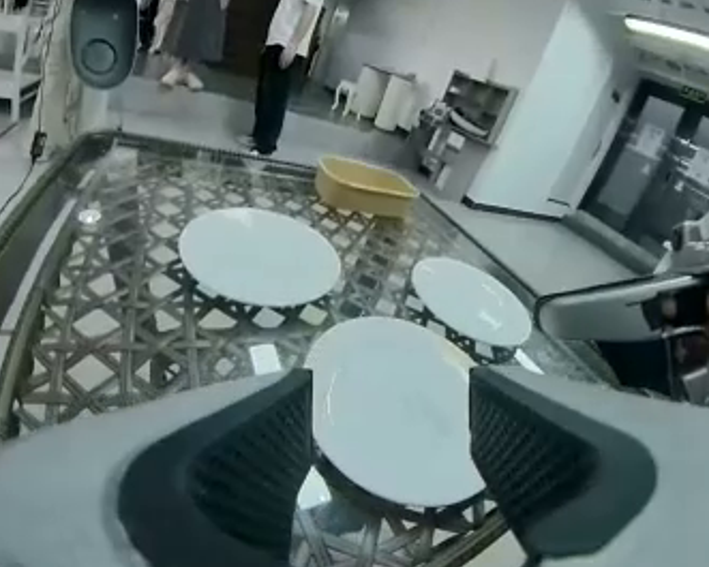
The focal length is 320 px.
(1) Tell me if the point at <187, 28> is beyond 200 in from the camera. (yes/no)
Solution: no
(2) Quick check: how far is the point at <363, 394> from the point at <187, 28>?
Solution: roughly 2962 mm
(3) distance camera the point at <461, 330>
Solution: It's 330 mm away.
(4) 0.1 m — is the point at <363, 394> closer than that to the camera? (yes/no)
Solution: no
